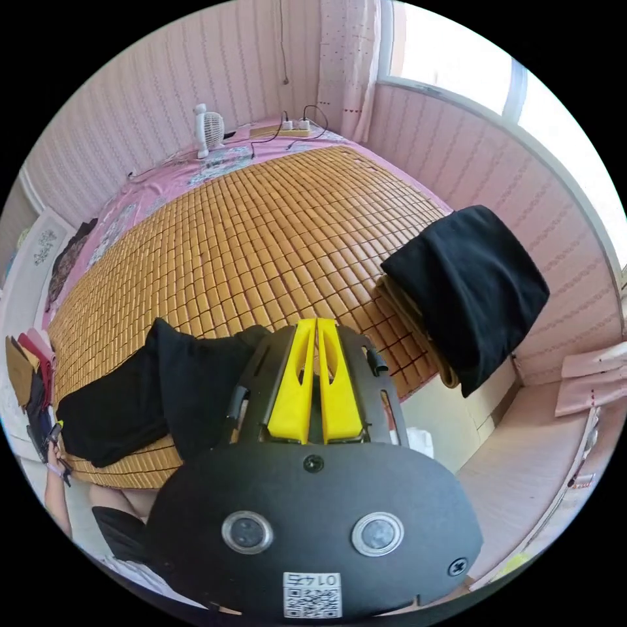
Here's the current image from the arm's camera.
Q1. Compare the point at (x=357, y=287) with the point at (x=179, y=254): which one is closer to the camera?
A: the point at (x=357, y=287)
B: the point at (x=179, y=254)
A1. A

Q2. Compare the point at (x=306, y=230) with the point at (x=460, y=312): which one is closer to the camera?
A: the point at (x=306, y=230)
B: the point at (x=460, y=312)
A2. B

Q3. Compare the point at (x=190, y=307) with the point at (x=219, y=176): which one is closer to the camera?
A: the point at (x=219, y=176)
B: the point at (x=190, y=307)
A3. B

